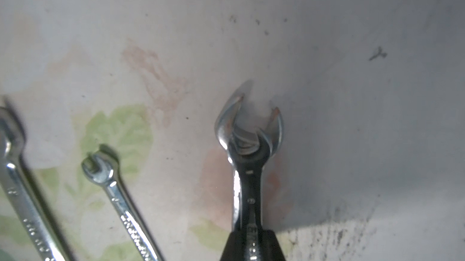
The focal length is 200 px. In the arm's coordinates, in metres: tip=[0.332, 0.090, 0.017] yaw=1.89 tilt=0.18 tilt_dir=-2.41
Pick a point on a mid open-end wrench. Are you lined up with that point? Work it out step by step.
Mid open-end wrench: pixel (101, 165)
Going straight down, the gripper lands at: (247, 237)
Offset right in the picture ≈ -0.066 m
Offset up in the picture ≈ 0.032 m
Picture right, in the arm's axes = (cos(yaw), sin(yaw)) = (cos(1.89), sin(1.89)) = (-0.314, 0.949)
Picture up, in the arm's axes = (-sin(yaw), cos(yaw)) = (-0.949, -0.314)
Move = offset right * picture right + offset up * picture up = -0.066 * (-0.314, 0.949) + 0.032 * (-0.949, -0.314) = (-0.010, -0.073) m
New position = tip + move = (0.332, 0.090) + (-0.010, -0.073) = (0.322, 0.017) m
Distance to move = sqrt((-0.010)^2 + (-0.073)^2) = 0.074 m
Lined up (within 0.02 m)? 0.074 >= 0.02, so no
